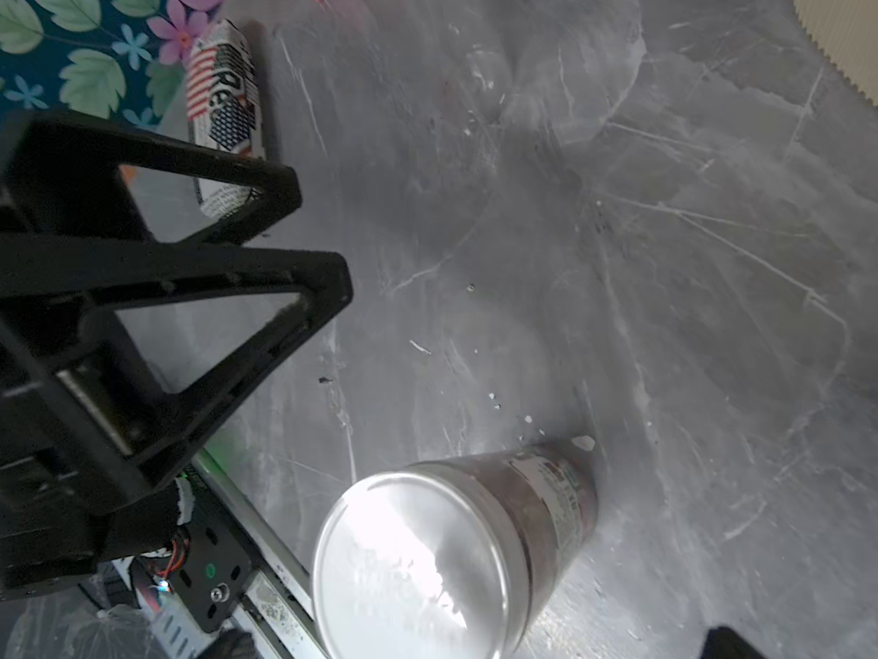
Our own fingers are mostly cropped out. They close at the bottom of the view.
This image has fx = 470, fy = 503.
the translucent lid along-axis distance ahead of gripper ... 3 centimeters.
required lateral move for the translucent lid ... Left.
